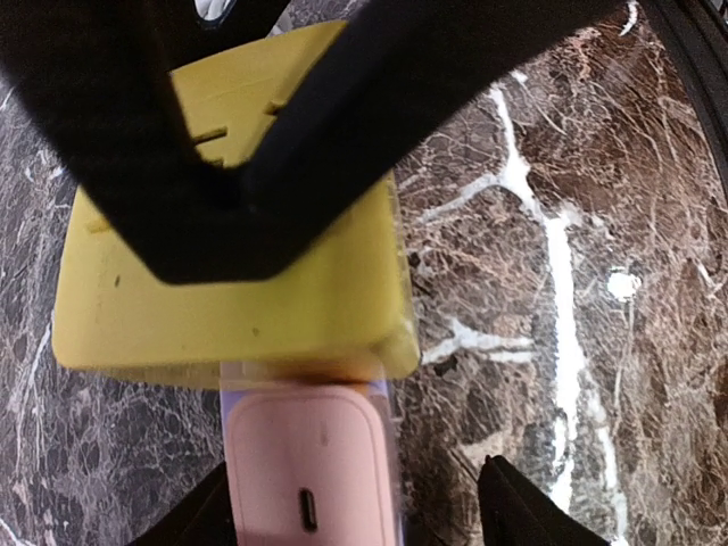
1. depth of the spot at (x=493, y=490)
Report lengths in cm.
About 8.2cm.
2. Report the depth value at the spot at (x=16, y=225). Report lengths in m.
0.195m or so.
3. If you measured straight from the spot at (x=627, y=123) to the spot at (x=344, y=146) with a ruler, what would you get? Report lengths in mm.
Around 177mm.
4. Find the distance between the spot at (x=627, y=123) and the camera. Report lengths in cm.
The spot at (x=627, y=123) sits about 14.1cm away.
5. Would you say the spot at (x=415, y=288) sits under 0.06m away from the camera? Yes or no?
no
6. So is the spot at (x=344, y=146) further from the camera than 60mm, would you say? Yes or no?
no
